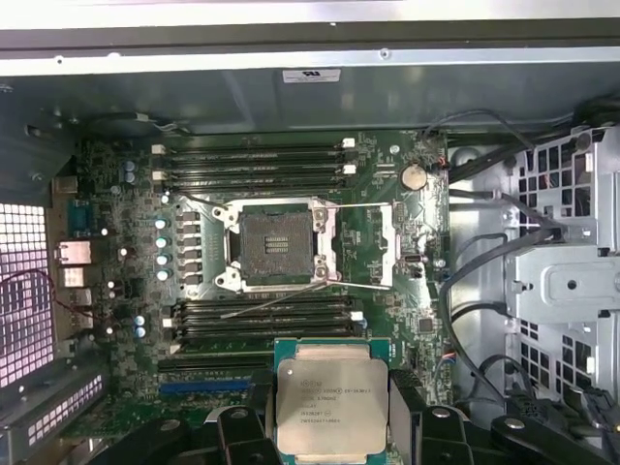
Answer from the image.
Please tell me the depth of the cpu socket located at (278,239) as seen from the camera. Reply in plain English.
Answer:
Around 0.313 m.
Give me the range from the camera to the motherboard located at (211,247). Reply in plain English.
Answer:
Estimated at 0.315 m.
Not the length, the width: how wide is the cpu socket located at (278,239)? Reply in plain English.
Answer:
About 0.087 m across.
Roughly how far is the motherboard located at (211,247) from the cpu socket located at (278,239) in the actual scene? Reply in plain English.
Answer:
Somewhere around 0.056 m.
